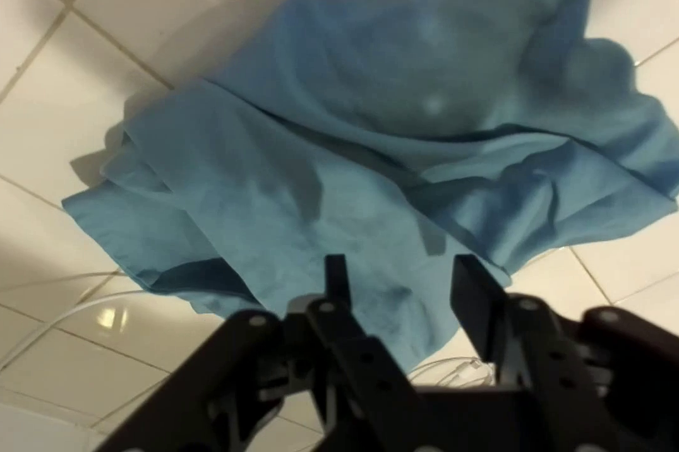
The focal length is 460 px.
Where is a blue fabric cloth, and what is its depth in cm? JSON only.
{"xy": [415, 130], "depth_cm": 25.1}
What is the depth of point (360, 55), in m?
0.225
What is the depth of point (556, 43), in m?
0.234
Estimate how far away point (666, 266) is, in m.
0.375
